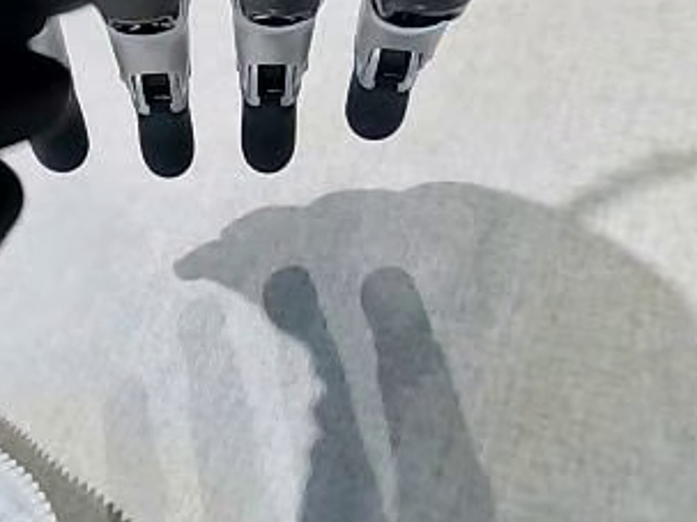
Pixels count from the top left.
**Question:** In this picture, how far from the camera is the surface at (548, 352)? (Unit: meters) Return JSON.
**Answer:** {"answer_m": 0.171}

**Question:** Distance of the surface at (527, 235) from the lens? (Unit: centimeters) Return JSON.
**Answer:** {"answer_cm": 18.4}

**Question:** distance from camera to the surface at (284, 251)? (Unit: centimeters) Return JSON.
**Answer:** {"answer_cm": 19.2}

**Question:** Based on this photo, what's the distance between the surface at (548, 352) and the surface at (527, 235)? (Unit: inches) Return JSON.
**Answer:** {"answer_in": 1.1}

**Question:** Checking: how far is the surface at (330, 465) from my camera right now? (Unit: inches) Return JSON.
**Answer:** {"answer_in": 6.4}

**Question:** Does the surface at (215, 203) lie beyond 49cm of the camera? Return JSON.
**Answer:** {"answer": false}

